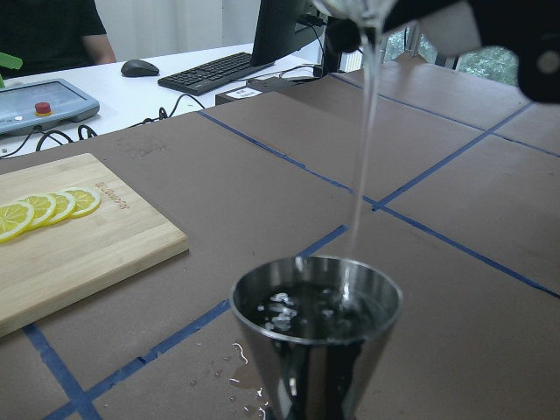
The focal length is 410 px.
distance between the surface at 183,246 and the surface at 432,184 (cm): 37.5
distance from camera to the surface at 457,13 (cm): 9.2
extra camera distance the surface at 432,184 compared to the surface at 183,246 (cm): 17.2
